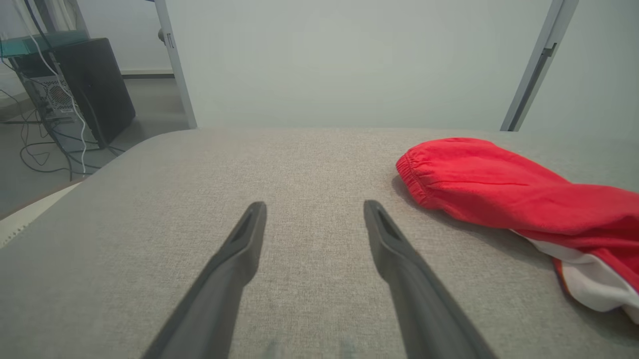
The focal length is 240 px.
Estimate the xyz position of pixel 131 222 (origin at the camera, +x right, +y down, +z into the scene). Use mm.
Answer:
(-188, 31, 240)

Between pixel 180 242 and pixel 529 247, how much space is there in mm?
310

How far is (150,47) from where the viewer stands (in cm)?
217.6

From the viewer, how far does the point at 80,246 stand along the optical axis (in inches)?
8.62

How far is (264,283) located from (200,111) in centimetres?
68.8

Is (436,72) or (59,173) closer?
(436,72)

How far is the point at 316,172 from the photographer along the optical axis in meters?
0.302

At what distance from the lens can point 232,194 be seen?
26.8 centimetres

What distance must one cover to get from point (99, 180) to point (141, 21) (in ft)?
8.495

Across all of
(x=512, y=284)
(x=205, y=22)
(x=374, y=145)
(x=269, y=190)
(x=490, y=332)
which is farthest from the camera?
(x=205, y=22)

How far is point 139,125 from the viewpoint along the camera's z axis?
1.405 meters

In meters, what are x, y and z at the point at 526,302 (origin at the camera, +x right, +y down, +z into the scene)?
(0.153, 0.083, 0.173)

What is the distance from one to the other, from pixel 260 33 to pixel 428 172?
1.899ft

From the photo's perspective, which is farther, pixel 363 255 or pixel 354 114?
pixel 354 114

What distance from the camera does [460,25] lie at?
0.574 m

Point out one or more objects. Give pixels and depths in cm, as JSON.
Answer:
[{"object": "dark computer tower", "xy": [94, 85], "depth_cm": 106.8}]

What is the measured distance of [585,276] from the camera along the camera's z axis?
171 mm

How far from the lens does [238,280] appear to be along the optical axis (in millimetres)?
75
